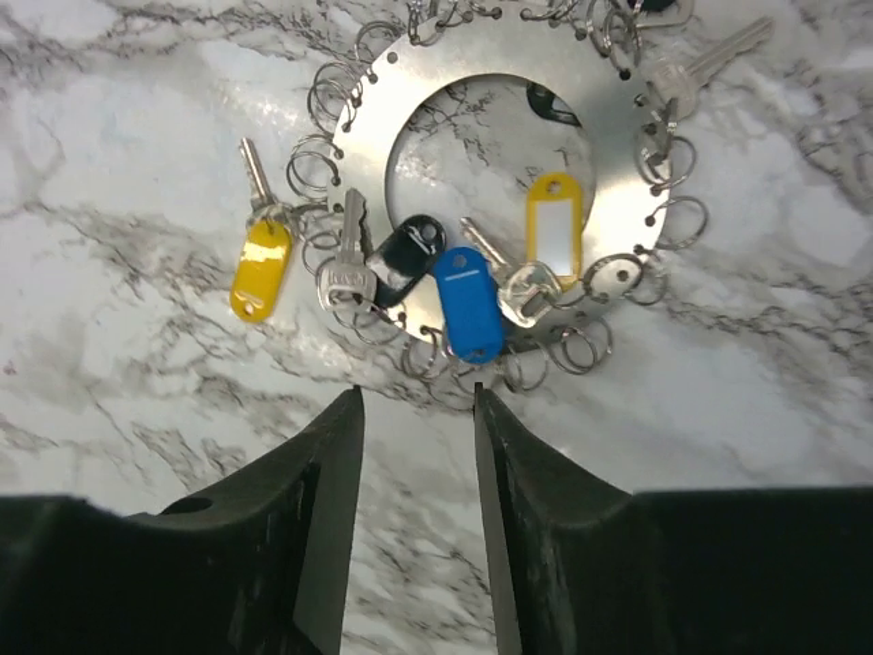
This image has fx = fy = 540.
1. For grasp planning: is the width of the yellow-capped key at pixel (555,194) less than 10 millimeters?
no
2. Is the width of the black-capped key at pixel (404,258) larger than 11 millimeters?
yes
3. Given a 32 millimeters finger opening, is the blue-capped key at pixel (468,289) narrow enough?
yes
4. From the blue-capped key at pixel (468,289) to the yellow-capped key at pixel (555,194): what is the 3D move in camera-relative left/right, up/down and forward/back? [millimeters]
right: 35 millimeters / up: 38 millimeters / back: 2 millimeters
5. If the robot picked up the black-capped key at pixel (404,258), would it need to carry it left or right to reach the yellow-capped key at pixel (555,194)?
right
